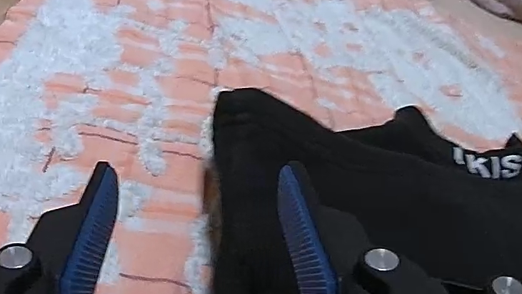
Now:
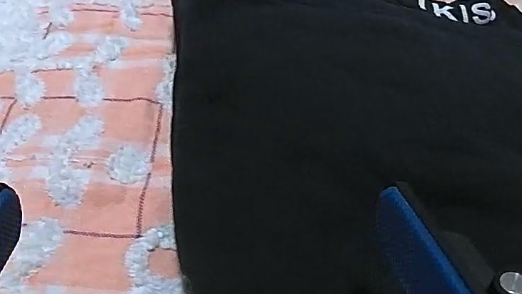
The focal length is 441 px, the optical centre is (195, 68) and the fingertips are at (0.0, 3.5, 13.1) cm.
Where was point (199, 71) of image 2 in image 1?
[246, 244]
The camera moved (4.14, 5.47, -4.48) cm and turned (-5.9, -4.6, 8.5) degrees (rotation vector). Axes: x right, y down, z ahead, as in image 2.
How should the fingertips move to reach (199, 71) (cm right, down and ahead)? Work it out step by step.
Same point in image 1: (246, 244)
Lens distortion: too large to triangulate
Depth by eye ≈ 21.2 cm
Right of the camera = (x - centre x) * depth / focal length = (199 - 195) * 21.2 / 441 = 0.2 cm
Down from the camera = (y - centre y) * depth / focal length = (71 - 68) * 21.2 / 441 = 0.1 cm
From the fingertips = (right, down, depth) - fingertips = (0.2, 0.1, 21.2) - (0.0, 3.5, 13.1) = (0.2, -3.4, 8.1) cm
Is that point where the fingertips would close? no
